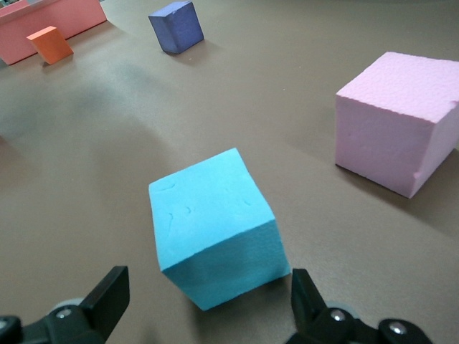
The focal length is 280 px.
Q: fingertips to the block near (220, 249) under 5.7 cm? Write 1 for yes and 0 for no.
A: 1
